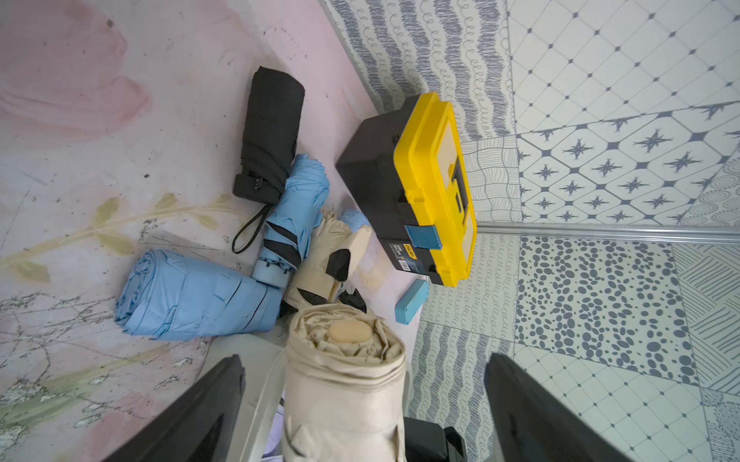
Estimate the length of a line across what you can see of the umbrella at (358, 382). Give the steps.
True size ~ 5.7 cm
Opposite edges: (285, 382), (404, 383)
Apparent size = sqrt((404 - 285)**2 + (383 - 382)**2) = 119 px
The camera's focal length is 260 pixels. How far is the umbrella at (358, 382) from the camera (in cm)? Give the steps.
Depth = focal length * true size / apparent size = 260 * 5.7 / 119 = 12.5 cm
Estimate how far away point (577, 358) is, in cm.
66.1
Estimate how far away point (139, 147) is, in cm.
24.4
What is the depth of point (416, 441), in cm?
17.6
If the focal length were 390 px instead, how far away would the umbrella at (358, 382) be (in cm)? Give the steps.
Depth = focal length * true size / apparent size = 390 * 5.7 / 119 = 18.7 cm
